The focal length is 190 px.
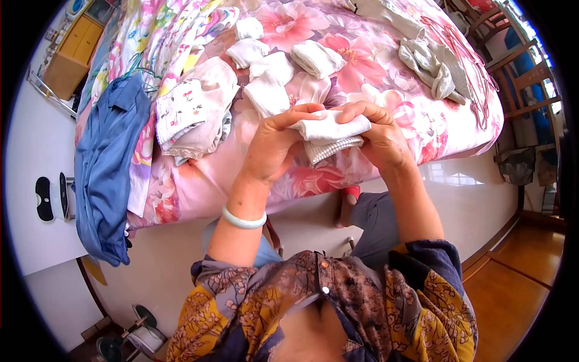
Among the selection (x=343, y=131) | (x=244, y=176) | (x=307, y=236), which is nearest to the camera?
(x=343, y=131)

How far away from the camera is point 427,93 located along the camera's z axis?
286mm

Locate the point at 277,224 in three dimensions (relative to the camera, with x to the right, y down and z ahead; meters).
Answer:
(-0.049, 0.223, 0.854)

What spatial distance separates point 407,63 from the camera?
288 mm

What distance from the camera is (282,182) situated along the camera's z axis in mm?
330

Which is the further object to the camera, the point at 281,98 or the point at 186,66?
the point at 186,66

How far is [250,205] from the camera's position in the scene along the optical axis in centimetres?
28.1

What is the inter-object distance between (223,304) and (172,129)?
0.955 ft

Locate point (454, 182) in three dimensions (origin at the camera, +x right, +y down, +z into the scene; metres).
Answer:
(2.302, 0.075, 1.773)

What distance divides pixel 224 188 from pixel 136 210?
0.879ft

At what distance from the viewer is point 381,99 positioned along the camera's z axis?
0.30 metres

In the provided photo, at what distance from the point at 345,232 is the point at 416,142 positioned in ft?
1.97

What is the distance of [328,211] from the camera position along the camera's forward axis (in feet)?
2.68

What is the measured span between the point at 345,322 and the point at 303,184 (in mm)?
236

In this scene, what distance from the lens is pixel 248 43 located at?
320 millimetres

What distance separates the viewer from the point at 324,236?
823 mm

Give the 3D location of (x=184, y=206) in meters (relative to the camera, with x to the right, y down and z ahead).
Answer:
(-0.218, 0.063, 0.344)

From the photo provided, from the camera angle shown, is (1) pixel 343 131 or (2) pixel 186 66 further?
(2) pixel 186 66

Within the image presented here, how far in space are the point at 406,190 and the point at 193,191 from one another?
0.39 m

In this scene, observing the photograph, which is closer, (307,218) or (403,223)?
(403,223)

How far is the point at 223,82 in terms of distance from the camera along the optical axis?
315 millimetres

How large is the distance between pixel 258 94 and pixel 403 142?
0.25 metres

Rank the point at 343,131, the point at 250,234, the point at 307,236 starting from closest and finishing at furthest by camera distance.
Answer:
1. the point at 343,131
2. the point at 250,234
3. the point at 307,236
